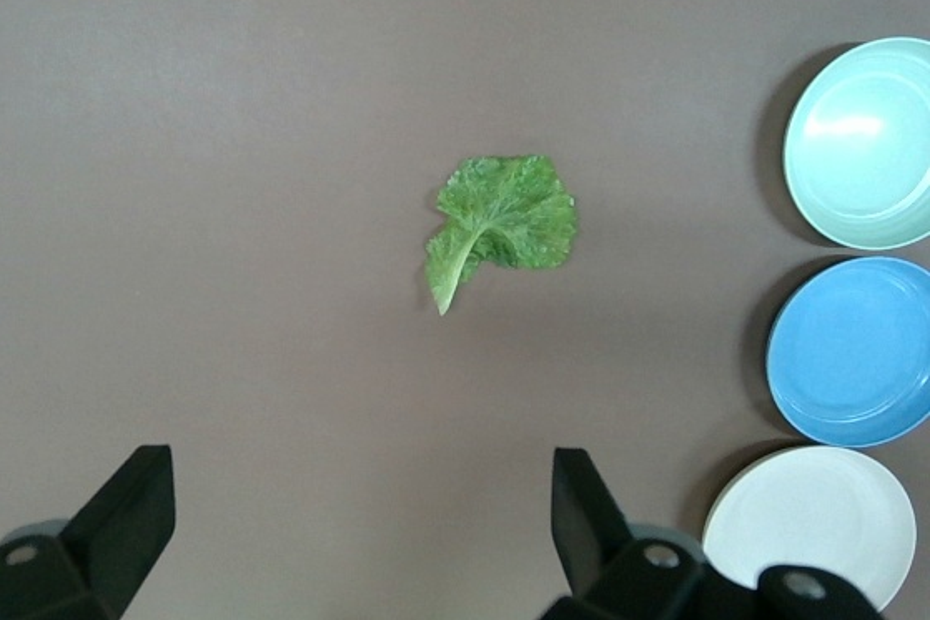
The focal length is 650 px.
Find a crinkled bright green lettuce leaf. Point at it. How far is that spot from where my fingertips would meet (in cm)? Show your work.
Where the fingertips would meet: pixel (362, 485), depth ~ 16.4 cm
Crinkled bright green lettuce leaf: pixel (509, 208), depth ~ 61.2 cm
Ahead = object depth - fingertip depth = 61.2 - 16.4 = 44.8 cm
Right of the fingertips ~ 11.2 cm
Down from the fingertips ~ -9.3 cm
Distance = sqrt(ahead**2 + right**2 + down**2) = sqrt(44.8**2 + 11.2**2 + (-9.3)**2) = 47.1 cm
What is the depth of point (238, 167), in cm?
60.5
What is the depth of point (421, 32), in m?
0.59
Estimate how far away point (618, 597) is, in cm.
9.4
